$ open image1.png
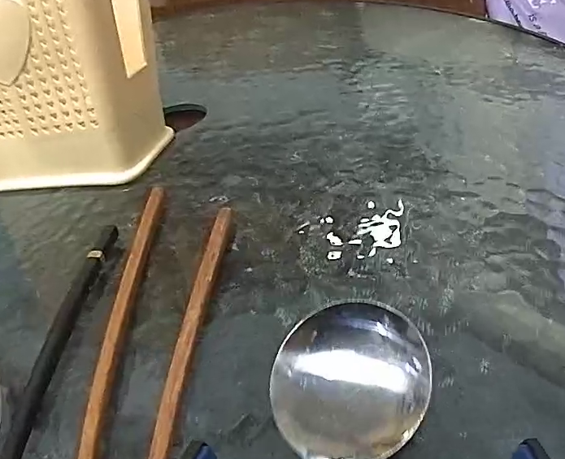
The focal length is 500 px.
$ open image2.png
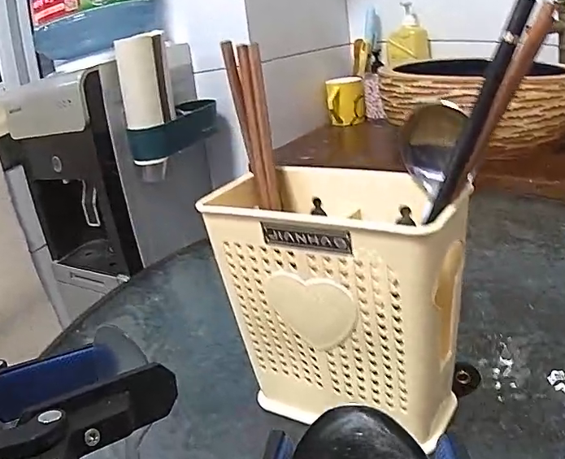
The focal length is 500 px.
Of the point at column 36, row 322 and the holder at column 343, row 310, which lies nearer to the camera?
The holder at column 343, row 310.
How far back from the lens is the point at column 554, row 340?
0.351 m.
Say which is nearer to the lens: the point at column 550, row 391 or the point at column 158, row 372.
The point at column 158, row 372.
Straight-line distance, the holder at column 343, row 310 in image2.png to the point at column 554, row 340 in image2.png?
0.212 m.
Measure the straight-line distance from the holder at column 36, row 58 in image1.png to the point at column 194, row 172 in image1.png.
0.111 m.
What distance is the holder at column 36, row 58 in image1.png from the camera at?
0.233 m.
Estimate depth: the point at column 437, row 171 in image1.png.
0.249 m.
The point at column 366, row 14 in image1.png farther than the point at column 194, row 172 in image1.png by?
0.276 m.
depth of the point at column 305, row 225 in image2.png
0.246 m.
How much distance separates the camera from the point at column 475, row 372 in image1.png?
0.149 m.
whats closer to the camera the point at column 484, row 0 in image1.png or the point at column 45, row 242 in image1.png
The point at column 45, row 242 in image1.png.
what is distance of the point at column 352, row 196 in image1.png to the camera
0.237 m.
